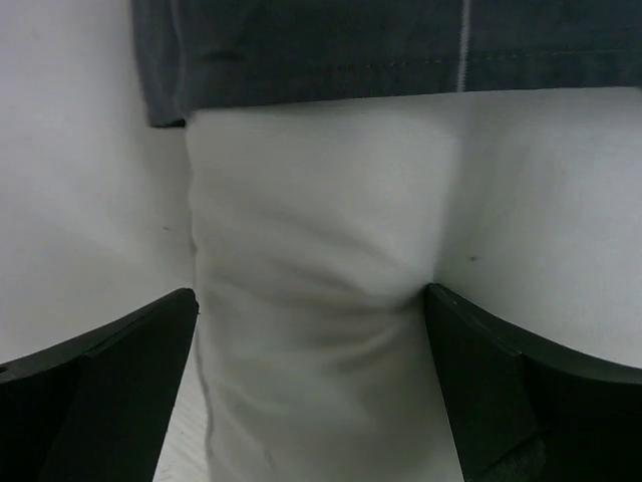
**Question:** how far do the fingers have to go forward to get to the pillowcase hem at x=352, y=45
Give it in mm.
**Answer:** Something like 40 mm.

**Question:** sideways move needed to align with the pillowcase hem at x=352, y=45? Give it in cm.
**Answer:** Just about 1.4 cm right.

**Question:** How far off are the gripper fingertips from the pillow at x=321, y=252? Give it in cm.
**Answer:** The pillow at x=321, y=252 is 2.4 cm away.

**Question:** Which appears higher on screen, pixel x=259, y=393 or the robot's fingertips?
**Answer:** In the picture, the robot's fingertips appear higher than pixel x=259, y=393.

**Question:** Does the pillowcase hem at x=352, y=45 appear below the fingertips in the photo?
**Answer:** No.

